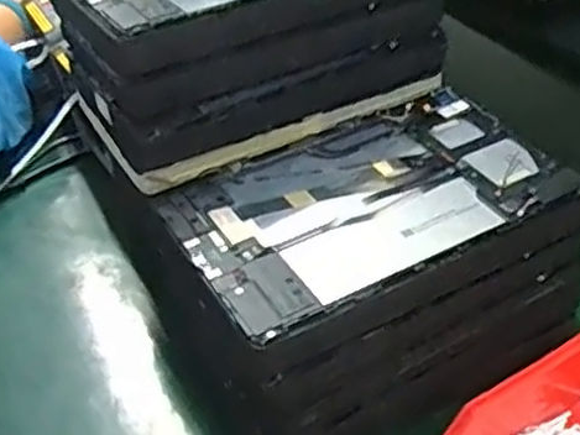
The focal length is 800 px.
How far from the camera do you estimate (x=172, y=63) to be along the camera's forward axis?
496 mm

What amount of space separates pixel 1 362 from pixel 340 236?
0.289 meters

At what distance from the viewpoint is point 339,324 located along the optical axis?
43.6cm

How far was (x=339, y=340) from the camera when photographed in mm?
444

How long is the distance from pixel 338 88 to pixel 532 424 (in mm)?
263

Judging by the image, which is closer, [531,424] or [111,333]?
[531,424]

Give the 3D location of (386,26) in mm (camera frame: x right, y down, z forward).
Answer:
(68, -134, 555)

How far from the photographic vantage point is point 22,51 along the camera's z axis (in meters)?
0.819

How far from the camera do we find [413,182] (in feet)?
1.675

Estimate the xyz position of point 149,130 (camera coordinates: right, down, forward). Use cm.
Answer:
(-8.9, -5.5, 50.5)

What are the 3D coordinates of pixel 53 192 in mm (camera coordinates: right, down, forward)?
(-231, -25, 787)

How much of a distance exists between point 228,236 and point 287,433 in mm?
121

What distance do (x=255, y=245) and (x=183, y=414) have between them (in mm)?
156

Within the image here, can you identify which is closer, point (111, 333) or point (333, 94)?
point (333, 94)

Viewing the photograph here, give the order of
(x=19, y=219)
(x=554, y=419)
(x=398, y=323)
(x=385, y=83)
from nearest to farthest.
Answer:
(x=398, y=323)
(x=554, y=419)
(x=385, y=83)
(x=19, y=219)

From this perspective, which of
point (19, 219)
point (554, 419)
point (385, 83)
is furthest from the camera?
point (19, 219)

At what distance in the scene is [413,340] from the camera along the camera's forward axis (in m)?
0.471

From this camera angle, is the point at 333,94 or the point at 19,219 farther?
the point at 19,219

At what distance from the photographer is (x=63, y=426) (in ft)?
1.802

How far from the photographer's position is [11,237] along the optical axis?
2.389ft

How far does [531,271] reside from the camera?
50.0 cm

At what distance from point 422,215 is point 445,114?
0.114 metres

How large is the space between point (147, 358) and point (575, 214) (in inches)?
12.86
